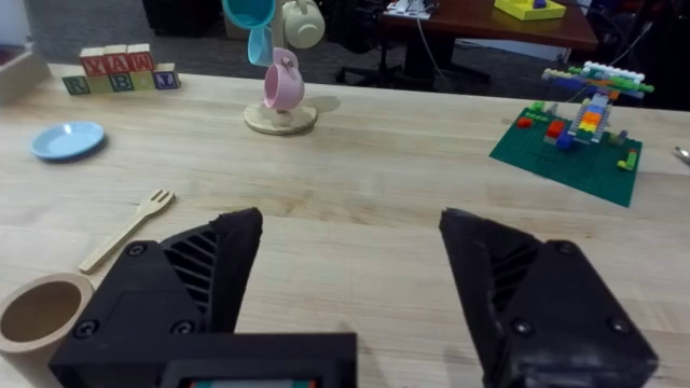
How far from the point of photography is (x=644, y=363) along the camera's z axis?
0.101m

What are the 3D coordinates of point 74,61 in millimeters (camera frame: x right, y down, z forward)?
(-1909, -878, 2736)

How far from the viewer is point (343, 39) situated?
2.058 m

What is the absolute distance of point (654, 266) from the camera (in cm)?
37.1

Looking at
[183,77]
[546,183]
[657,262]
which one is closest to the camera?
[657,262]

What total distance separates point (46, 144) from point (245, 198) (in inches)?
10.54

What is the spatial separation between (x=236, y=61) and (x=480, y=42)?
1881 mm

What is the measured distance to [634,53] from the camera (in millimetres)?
1746

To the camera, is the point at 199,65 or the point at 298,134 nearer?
the point at 298,134

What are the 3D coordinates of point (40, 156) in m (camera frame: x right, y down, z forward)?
(-0.353, -0.036, 0.450)

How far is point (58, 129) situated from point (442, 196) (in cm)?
47.9

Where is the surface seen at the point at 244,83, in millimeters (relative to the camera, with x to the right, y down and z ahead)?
(-169, -168, 633)

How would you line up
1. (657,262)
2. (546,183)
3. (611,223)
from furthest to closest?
1. (546,183)
2. (611,223)
3. (657,262)

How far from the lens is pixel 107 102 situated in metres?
0.570

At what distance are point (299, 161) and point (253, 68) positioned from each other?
2490mm

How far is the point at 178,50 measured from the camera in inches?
116.80

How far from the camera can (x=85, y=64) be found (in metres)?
0.559

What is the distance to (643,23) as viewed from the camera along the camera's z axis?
5.810ft

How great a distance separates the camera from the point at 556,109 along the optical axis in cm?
60.9

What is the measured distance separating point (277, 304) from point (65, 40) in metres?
3.651

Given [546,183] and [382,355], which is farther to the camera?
[546,183]

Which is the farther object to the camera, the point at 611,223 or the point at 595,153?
the point at 595,153

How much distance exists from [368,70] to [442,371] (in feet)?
8.201
